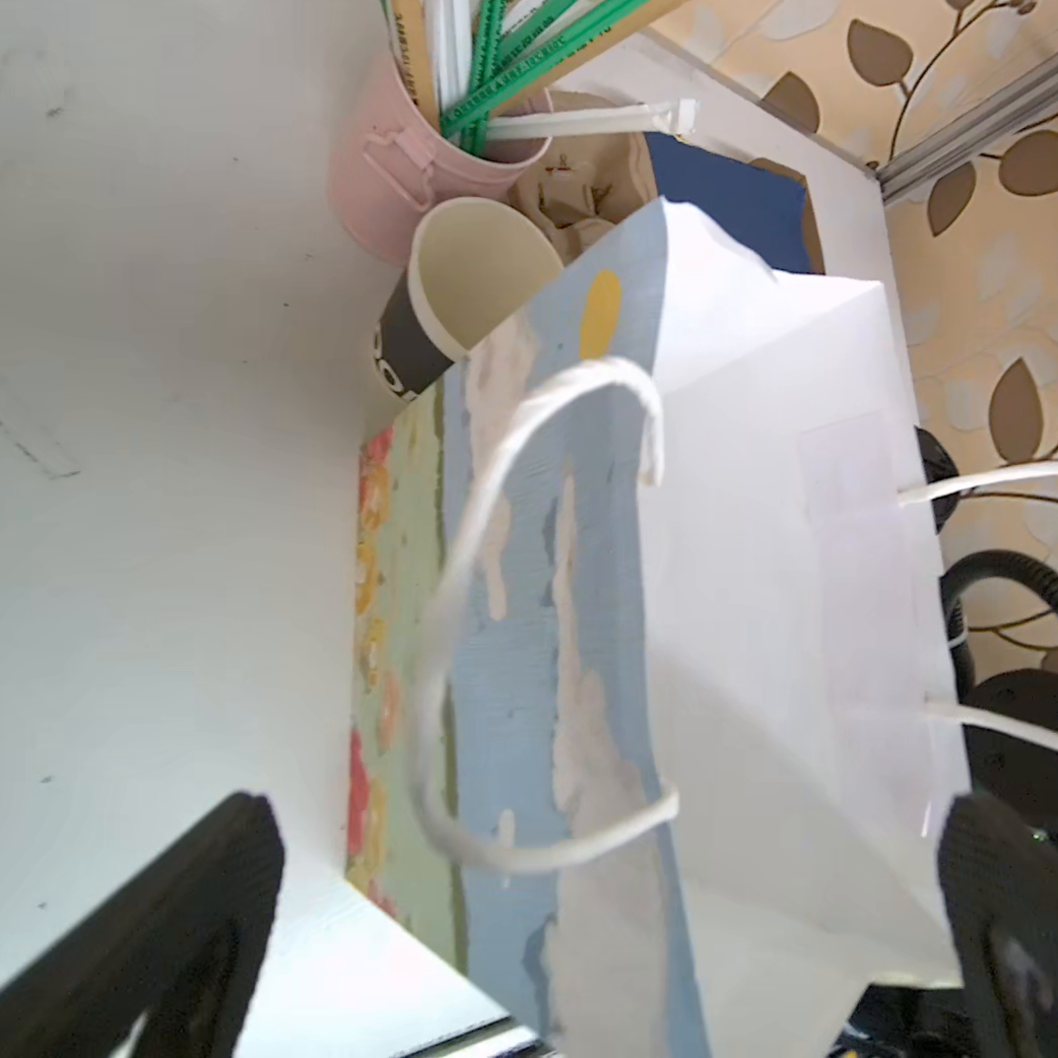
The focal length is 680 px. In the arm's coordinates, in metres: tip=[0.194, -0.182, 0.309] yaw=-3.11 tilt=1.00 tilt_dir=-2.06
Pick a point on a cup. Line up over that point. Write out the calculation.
Cup: at (484, 260)
Going straight down, the gripper lands at: (210, 759)
Gap right in the image ~ 0.068 m
Gap up in the image ~ 0.222 m
Image right, in the arm's axes = (cos(yaw), sin(yaw)) = (cos(-3.11), sin(-3.11)) = (-1.000, -0.032)
Image up, in the arm's axes = (-sin(yaw), cos(yaw)) = (0.032, -1.000)
Move = gap right * image right + gap up * image up = 0.068 * (-1.000, -0.032) + 0.222 * (0.032, -1.000) = (-0.061, -0.224) m
New position = tip + move = (0.194, -0.182) + (-0.061, -0.224) = (0.133, -0.406) m
Length of the move = sqrt((-0.061)**2 + (-0.224)**2) = 0.232 m
Lined up to begin with (within 0.02 m)? 0.232 >= 0.02, so no
